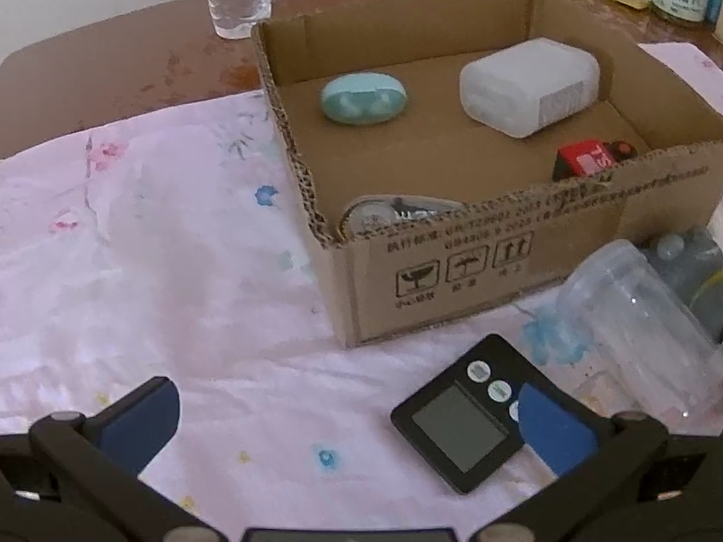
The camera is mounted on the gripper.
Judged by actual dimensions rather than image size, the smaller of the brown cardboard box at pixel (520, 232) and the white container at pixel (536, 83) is the white container.
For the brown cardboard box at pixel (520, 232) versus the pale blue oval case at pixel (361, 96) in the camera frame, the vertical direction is down.
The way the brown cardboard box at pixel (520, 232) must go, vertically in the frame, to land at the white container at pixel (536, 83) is up.
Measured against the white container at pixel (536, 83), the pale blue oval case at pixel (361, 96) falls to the left in the image.
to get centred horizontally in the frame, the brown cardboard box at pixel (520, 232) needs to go left.
